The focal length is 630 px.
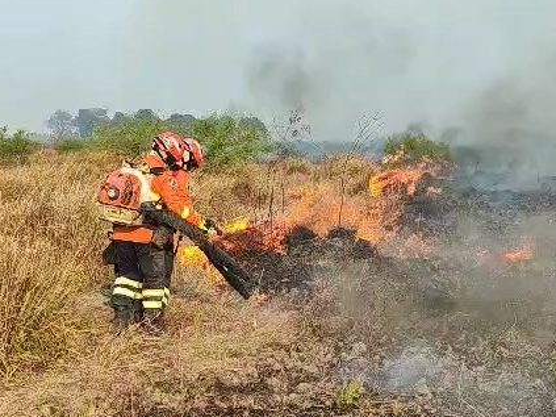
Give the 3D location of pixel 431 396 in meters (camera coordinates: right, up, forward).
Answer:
(1.11, -1.36, 4.45)

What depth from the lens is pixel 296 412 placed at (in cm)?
428

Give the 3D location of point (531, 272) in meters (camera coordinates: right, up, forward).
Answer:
(3.07, -0.78, 7.55)

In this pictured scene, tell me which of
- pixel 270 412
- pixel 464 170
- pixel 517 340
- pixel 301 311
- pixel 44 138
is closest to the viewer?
pixel 270 412

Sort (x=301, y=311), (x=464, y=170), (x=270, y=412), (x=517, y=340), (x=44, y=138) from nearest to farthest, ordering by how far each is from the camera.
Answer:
(x=270, y=412), (x=517, y=340), (x=301, y=311), (x=464, y=170), (x=44, y=138)

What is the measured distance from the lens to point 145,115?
27.0 m

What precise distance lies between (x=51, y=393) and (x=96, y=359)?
0.63m

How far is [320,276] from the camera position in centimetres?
757

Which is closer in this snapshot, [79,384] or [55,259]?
[79,384]

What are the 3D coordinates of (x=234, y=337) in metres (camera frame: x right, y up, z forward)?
(-0.40, -1.18, 5.71)

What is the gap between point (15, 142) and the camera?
900 inches

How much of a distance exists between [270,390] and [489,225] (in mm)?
6576

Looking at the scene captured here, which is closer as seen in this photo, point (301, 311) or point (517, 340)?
point (517, 340)

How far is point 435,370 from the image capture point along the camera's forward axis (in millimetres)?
4938

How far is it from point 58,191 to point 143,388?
507 centimetres

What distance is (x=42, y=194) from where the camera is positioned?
8295 mm

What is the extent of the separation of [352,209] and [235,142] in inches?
354

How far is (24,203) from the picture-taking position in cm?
793

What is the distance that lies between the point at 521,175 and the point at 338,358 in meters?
14.9

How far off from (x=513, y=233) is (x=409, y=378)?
221 inches

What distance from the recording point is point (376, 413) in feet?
13.9

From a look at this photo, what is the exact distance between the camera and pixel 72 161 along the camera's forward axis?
16.6 meters

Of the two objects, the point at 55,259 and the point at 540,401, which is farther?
the point at 55,259
